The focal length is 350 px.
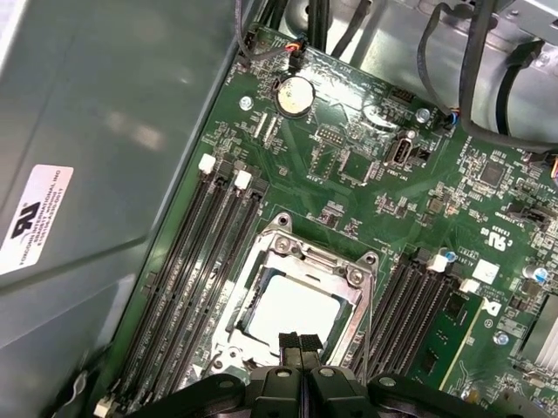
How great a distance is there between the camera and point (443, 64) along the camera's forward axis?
209mm

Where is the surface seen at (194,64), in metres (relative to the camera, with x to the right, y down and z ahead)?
(-0.037, -0.066, 0.151)

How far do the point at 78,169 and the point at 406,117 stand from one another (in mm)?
169

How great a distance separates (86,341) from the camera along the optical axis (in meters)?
0.182

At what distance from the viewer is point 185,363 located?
20.3 cm

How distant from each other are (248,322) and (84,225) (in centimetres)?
11.1

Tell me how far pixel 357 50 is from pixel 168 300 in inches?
7.36

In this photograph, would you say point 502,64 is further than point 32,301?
Yes

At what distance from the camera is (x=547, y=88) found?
21.0 centimetres

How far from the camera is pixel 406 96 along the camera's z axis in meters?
0.193

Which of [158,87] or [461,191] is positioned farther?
[461,191]

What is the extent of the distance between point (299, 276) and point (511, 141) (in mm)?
141

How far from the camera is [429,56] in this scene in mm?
208

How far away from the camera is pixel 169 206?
200 millimetres

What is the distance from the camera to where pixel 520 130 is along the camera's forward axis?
211 mm

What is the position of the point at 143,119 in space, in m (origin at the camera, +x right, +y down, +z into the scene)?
(-0.050, -0.034, 0.126)

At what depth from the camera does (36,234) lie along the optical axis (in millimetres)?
92

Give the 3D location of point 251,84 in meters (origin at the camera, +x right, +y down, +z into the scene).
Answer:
(-0.015, -0.073, 0.194)

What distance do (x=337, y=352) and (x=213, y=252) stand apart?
9.4cm

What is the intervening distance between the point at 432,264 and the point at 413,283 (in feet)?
0.059

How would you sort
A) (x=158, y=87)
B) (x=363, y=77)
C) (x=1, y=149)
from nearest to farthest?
(x=1, y=149), (x=158, y=87), (x=363, y=77)

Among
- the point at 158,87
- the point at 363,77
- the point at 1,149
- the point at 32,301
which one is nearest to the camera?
the point at 1,149

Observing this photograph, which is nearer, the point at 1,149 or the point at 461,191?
the point at 1,149
